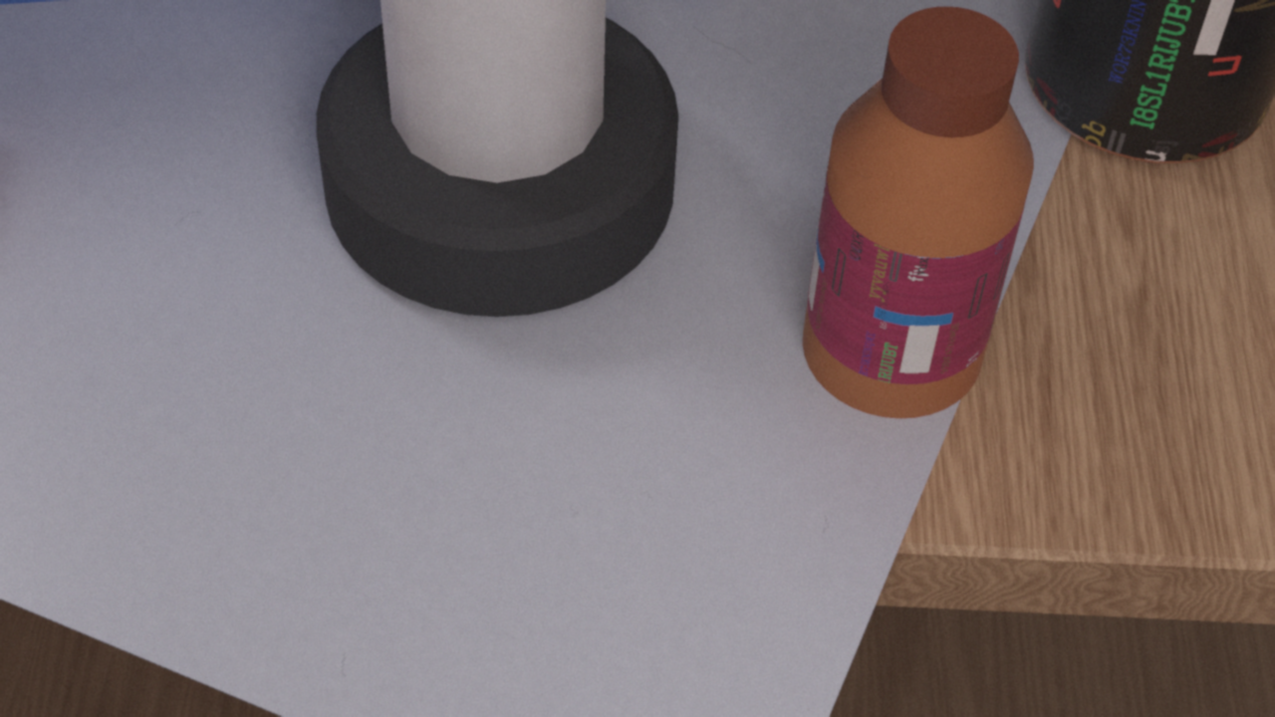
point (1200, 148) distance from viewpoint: 59 cm
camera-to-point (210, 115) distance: 59 cm
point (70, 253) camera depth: 56 cm
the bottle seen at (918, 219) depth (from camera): 47 cm
